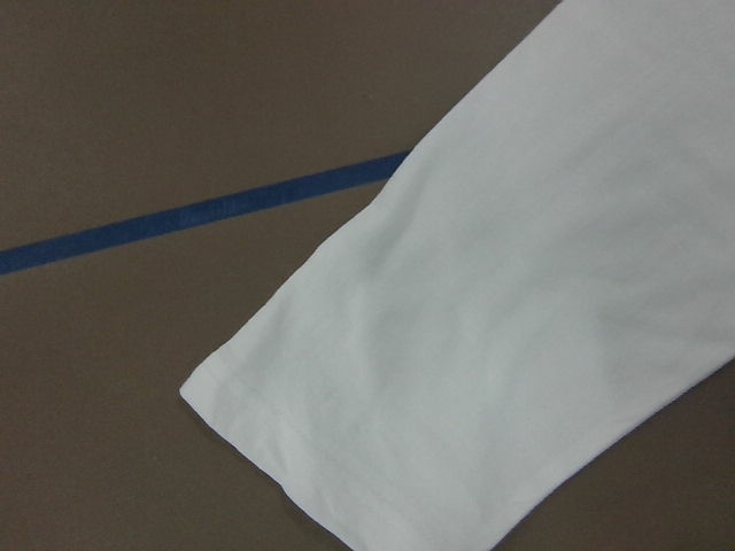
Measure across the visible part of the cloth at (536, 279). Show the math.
Actual size ≈ 14.6 cm
Endpoints: (411, 154), (663, 405)
Size in the image = sqrt((663 - 411)^2 + (405 - 154)^2) = 356 px
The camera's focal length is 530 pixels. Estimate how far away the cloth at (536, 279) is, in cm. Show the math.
Depth = focal length * actual size / size in the image = 530 * 14.6 / 356 = 21.7 cm
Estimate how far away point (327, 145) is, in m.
0.230
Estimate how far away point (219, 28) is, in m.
0.237
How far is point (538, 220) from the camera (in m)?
0.226
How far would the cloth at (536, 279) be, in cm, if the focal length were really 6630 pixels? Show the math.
Depth = focal length * actual size / size in the image = 6630 * 14.6 / 356 = 271.9 cm
